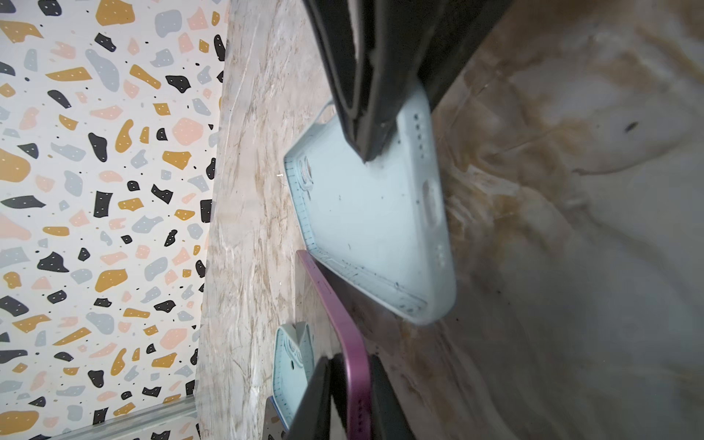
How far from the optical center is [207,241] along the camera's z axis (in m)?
0.651

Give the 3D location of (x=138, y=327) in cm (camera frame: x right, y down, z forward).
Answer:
(-51.7, 22.1, 61.0)

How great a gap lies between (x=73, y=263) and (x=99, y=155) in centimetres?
21.8

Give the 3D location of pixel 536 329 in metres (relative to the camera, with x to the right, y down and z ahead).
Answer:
(0.067, 0.032, 0.087)

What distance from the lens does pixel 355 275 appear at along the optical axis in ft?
0.409

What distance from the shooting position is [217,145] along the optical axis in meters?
0.563

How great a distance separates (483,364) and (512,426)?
0.020m

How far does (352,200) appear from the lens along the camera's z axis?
0.116m

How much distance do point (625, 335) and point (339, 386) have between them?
8.6 centimetres

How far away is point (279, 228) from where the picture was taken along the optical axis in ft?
0.882

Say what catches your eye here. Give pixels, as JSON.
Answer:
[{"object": "purple-edged black phone", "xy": [333, 305]}]

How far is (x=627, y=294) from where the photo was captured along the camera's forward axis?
0.230 ft

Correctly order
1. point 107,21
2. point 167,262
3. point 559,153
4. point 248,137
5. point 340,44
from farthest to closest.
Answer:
point 167,262 → point 107,21 → point 248,137 → point 559,153 → point 340,44

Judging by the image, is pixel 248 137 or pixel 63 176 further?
pixel 63 176

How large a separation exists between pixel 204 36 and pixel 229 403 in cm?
68.7

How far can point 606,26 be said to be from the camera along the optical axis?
76 mm

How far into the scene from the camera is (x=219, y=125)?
21.76 inches

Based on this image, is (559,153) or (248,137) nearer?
(559,153)
